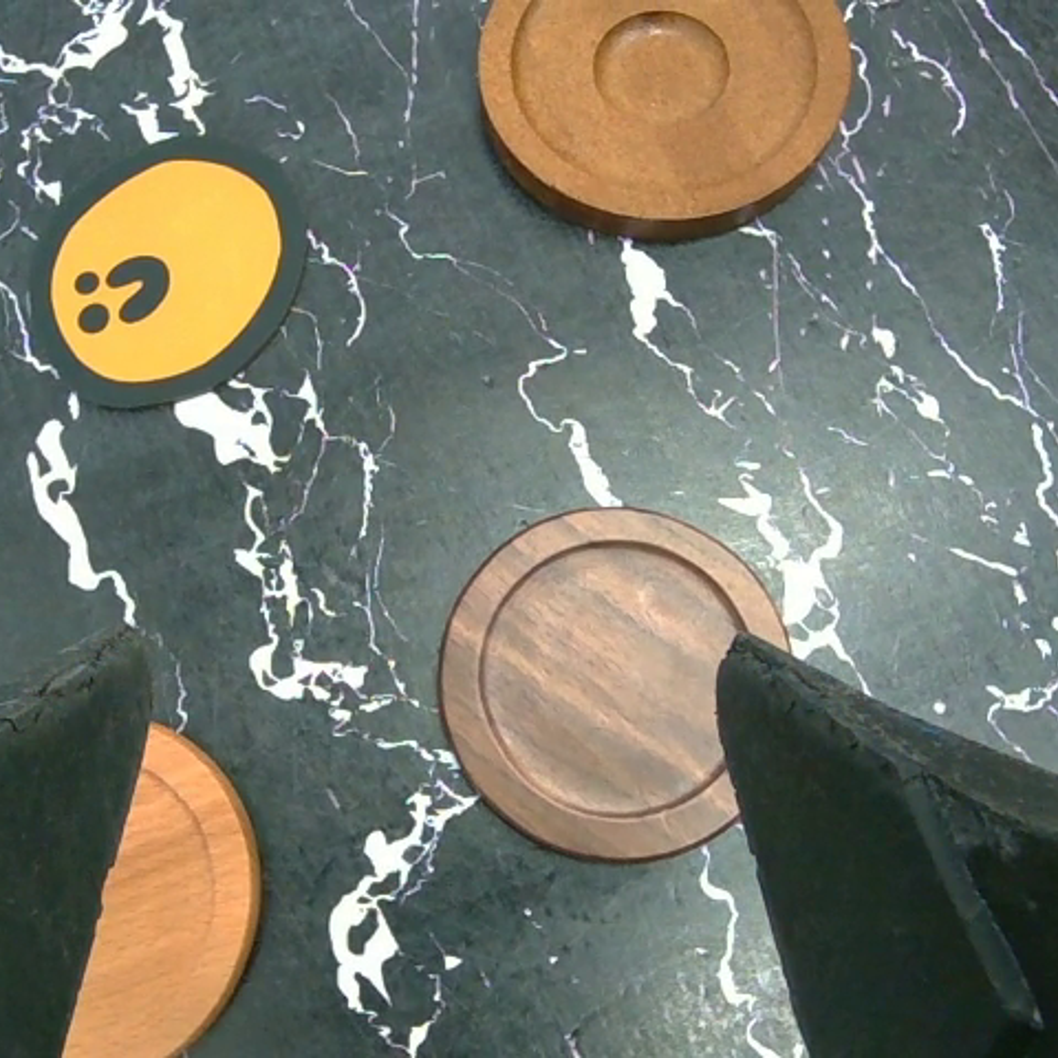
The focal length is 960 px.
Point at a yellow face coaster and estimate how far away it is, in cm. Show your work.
Pixel: (173, 247)
Edge pixels: (45, 348), (296, 201)
Apparent span = √((296 − 45)² + (348 − 201)²) = 291 px
Physical span ≈ 8.7 cm
Distance from the camera = focal length × physical span ÷ apparent span = 960 × 8.7 ÷ 291 = 28.7 cm
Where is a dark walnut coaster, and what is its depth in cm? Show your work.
Pixel: (602, 611)
Edge pixels: (555, 847), (652, 515)
Apparent span = √((652 − 555)² + (847 − 515)²) = 346 px
Physical span ≈ 8.7 cm
Distance from the camera = focal length × physical span ÷ apparent span = 960 × 8.7 ÷ 346 = 24.1 cm
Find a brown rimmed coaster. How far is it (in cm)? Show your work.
Pixel: (660, 100)
Edge pixels: (488, 119), (838, 119)
Apparent span = 838 − 488 = 350 px
Physical span ≈ 10.1 cm
Distance from the camera = focal length × physical span ÷ apparent span = 960 × 10.1 ÷ 350 = 27.7 cm
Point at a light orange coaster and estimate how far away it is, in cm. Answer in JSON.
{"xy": [179, 898], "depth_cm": 23.4}
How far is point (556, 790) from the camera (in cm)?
23.5
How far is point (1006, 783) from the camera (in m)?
0.09
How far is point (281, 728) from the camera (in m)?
0.25
